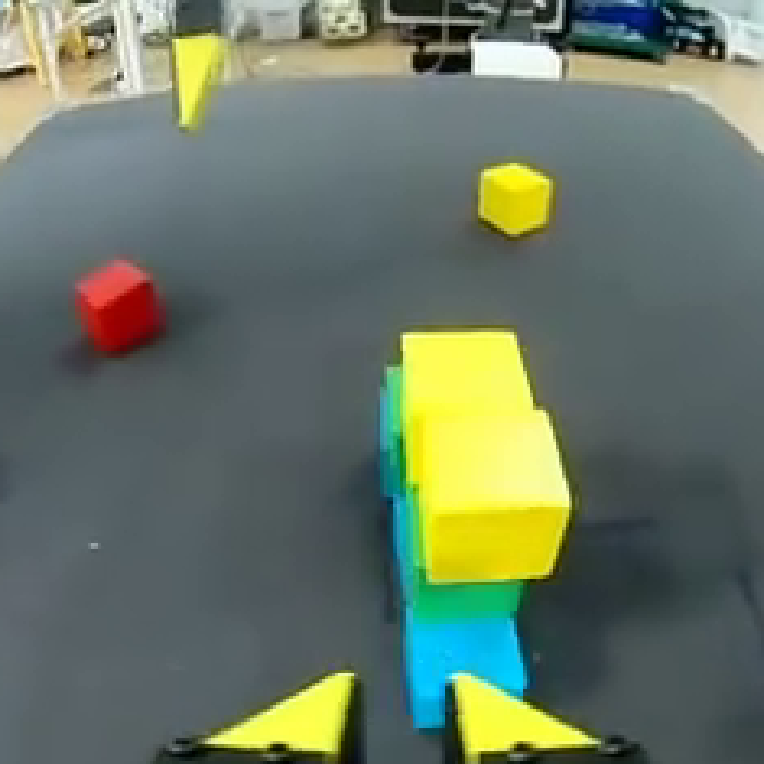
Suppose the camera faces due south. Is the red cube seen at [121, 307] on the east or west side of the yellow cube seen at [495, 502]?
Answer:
East
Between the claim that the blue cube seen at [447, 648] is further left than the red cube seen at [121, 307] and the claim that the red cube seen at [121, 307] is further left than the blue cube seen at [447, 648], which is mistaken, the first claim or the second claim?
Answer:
The first claim
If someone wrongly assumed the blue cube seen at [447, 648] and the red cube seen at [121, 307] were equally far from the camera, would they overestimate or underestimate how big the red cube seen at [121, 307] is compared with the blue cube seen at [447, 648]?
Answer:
Underestimate
